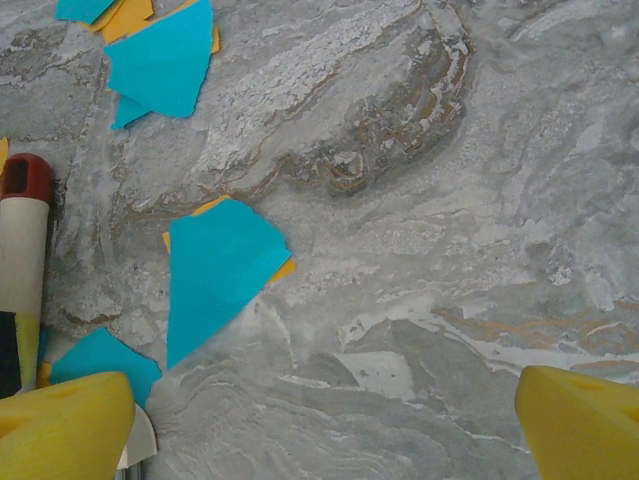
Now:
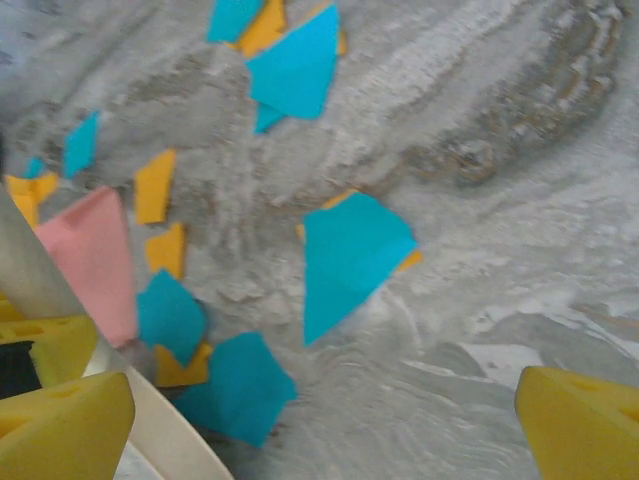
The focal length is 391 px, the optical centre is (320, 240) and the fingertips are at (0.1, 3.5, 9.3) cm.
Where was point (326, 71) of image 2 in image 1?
[200, 69]
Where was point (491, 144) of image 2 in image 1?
[362, 156]
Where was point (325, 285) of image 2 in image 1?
[194, 299]
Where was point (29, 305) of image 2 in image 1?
out of view
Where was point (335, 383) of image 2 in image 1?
[204, 407]
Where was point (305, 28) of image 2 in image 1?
[175, 19]
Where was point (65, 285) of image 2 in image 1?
out of view
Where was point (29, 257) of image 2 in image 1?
out of view
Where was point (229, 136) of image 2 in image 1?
[82, 130]
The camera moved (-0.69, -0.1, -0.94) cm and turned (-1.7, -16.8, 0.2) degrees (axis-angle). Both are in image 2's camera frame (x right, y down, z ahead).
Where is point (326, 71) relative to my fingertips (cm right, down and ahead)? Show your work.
Same point in image 1: (200, 69)
Lens distortion: small, but the point shifts too little to triangulate reliably
Depth by eye: about 25.1 cm
Right of the camera = (x - centre x) * depth / focal length = (326 - 320) * 25.1 / 391 = 0.4 cm
Down from the camera = (y - centre y) * depth / focal length = (71 - 240) * 25.1 / 391 = -10.8 cm
From the fingertips = (right, down, depth) - fingertips = (0.4, -10.8, 25.1) - (0.1, 3.5, 9.3) = (0.3, -14.3, 15.8) cm
Is that point where the fingertips would close? no
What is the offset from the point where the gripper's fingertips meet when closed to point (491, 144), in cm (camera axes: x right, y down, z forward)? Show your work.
Same point in image 1: (362, 156)
Lens distortion: small
With the camera's turn undone = (362, 156) rotated by (1.7, 16.8, -0.2) degrees = (486, 136)
Disparity in y = 136 - 144 = -8 px, too small to triangulate
Depth by eye: about 19.2 cm
Right of the camera = (x - centre x) * depth / focal length = (491 - 320) * 19.2 / 391 = 8.4 cm
Down from the camera = (y - centre y) * depth / focal length = (144 - 240) * 19.2 / 391 = -4.7 cm
From the fingertips = (right, down, depth) - fingertips = (8.4, -4.7, 19.2) - (0.1, 3.5, 9.3) = (8.3, -8.2, 9.9) cm
Is that point where the fingertips would close? no
